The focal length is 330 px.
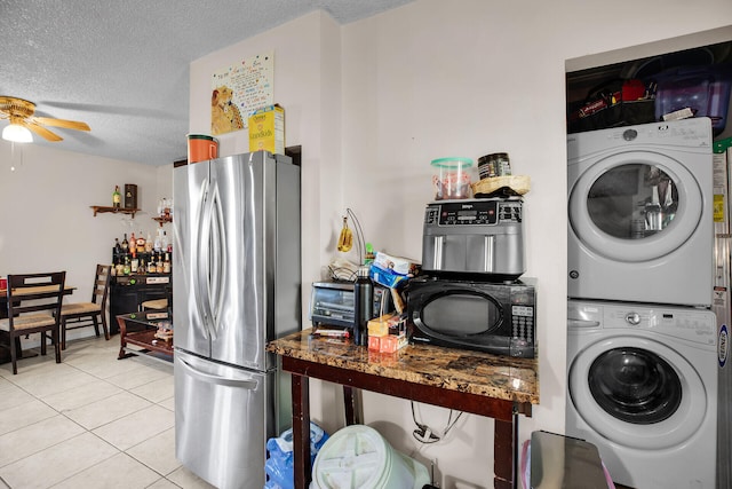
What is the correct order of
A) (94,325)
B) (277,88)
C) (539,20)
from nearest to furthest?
(539,20)
(277,88)
(94,325)

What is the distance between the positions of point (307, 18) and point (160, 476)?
9.19ft

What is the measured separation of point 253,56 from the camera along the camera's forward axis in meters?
2.12

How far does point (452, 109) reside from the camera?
1.76 m

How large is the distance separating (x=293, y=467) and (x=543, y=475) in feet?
3.49

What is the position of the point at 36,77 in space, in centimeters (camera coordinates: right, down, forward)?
(-249, -126, 251)

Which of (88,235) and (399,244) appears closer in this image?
(399,244)

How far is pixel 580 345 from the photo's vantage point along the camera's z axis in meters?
1.80

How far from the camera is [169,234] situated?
5660mm

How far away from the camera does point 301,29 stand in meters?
1.94

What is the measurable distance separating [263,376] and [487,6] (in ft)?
7.07

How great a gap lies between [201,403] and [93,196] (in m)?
4.76

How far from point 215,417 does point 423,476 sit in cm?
110

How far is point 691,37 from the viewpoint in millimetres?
1376

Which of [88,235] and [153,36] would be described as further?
[88,235]

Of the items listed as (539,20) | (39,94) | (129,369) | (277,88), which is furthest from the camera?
(129,369)

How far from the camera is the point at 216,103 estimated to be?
2.27 metres

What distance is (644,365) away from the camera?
1728mm

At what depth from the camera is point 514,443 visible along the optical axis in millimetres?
1083

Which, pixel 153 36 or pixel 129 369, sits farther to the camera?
pixel 129 369

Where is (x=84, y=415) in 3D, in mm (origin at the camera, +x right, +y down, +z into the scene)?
(-2269, 1372, 2678)

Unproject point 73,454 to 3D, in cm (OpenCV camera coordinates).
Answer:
(-192, 137, 218)

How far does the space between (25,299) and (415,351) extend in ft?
14.4
